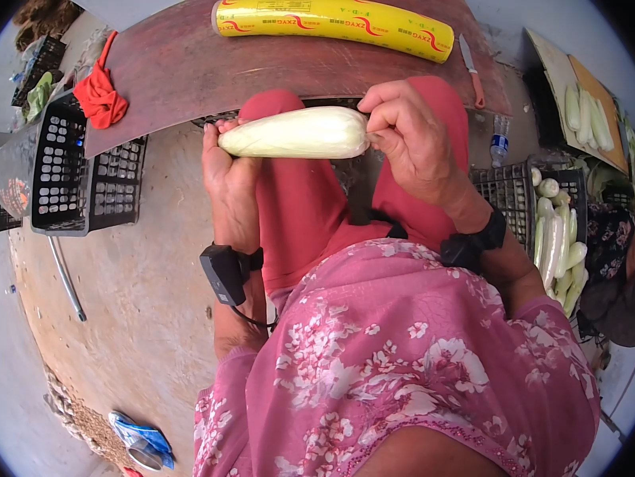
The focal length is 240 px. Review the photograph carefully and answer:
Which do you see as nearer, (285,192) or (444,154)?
(444,154)

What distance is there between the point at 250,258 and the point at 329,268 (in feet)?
0.309

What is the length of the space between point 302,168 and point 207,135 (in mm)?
138

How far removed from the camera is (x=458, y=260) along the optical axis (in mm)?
238

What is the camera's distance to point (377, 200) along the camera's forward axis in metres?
0.429

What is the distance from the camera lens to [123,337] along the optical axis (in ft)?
2.505

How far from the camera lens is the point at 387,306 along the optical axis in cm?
21.6

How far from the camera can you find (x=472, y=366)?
0.412 feet

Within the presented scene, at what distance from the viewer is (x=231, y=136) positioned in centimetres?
25.8

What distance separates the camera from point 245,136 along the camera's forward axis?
0.242 metres

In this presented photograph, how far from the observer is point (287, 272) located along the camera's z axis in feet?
1.215

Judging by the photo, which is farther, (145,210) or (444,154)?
(145,210)

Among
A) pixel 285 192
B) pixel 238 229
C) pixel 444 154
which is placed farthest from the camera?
pixel 285 192

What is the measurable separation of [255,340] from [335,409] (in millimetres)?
191

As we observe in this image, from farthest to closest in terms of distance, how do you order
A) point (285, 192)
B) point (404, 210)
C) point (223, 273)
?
point (404, 210) > point (285, 192) > point (223, 273)

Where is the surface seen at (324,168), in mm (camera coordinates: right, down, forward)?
(11, -109, 371)

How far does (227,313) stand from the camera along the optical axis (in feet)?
0.989

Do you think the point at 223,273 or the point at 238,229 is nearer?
the point at 223,273

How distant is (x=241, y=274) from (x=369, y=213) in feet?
0.979

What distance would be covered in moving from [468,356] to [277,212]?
28.5 cm

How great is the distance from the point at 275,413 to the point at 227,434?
0.061m

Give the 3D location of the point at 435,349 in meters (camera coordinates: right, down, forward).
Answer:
(0.093, 0.086, 0.161)

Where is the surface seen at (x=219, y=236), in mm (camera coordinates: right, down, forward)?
(-118, -3, 279)
